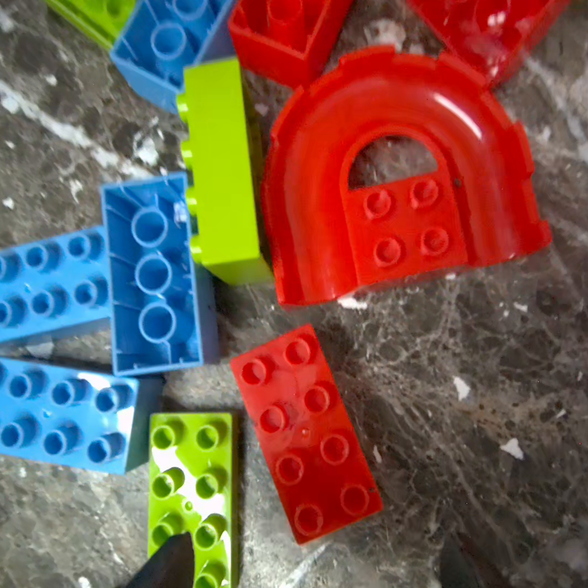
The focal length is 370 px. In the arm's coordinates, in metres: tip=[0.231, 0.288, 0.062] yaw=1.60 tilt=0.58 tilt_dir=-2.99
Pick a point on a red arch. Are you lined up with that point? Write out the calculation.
Red arch: pixel (459, 218)
Spot straight below the gripper: (316, 515)
Offset right in the image ≈ 0.052 m
Offset up in the image ≈ 0.095 m
Image right, in the arm's axes = (cos(yaw), sin(yaw)) = (cos(1.60), sin(1.60)) = (-0.029, 1.000)
Image up, in the arm's axes = (-sin(yaw), cos(yaw)) = (-1.000, -0.029)
Move = offset right × image right + offset up × image up = 0.052 × (-0.029, 1.000) + 0.095 × (-1.000, -0.029) = (-0.097, 0.049) m
Goal = tip + move = (0.231, 0.288) + (-0.097, 0.049) = (0.134, 0.337) m
Length of the move = √((-0.097)² + 0.049²) = 0.109 m
Lined up (within 0.02 m)? 0.109 ≥ 0.02, so no
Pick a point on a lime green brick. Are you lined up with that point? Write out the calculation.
Lime green brick: pixel (192, 438)
Spot straight below the gripper: (316, 515)
Offset right in the image ≈ -0.046 m
Offset up in the image ≈ 0.021 m
Image right, in the arm's axes = (cos(yaw), sin(yaw)) = (cos(1.60), sin(1.60)) = (-0.029, 1.000)
Image up, in the arm's axes = (-sin(yaw), cos(yaw)) = (-1.000, -0.029)
Move = offset right × image right + offset up × image up = -0.046 × (-0.029, 1.000) + 0.021 × (-1.000, -0.029) = (-0.020, -0.047) m
Goal = tip + move = (0.231, 0.288) + (-0.020, -0.047) = (0.211, 0.241) m
Length of the move = √((-0.020)² + (-0.047)²) = 0.051 m
Lined up (within 0.02 m)? 0.051 ≥ 0.02, so no
